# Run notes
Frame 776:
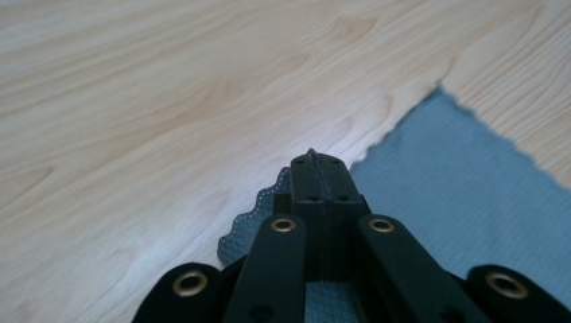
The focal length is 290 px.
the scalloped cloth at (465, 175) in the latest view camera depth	6 in
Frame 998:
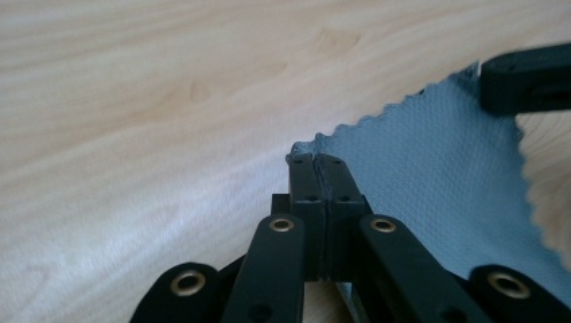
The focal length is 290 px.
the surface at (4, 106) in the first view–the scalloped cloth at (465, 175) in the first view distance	10 in
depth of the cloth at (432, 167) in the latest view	5 in
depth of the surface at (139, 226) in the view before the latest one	5 in
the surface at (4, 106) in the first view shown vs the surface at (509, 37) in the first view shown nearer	the surface at (4, 106) in the first view shown
